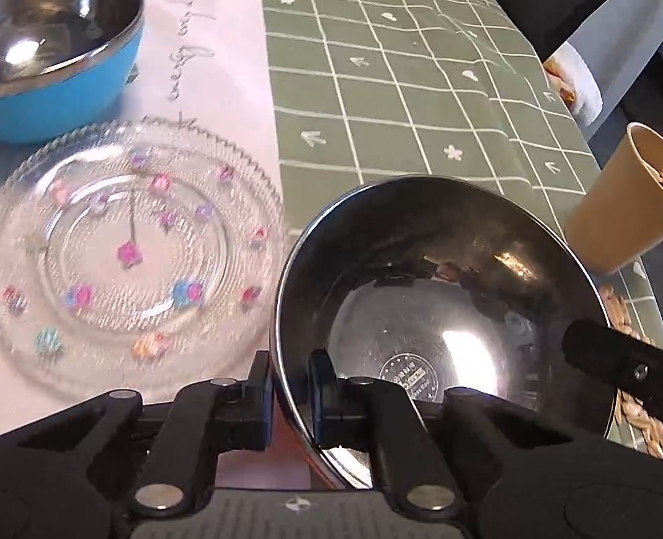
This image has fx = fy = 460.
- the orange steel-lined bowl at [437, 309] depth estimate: 19.3 centimetres
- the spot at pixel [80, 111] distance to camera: 20.3 centimetres
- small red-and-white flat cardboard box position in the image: not in view
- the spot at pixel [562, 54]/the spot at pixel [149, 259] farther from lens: the spot at pixel [562, 54]
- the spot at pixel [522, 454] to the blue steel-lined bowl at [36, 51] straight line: 29.5 centimetres
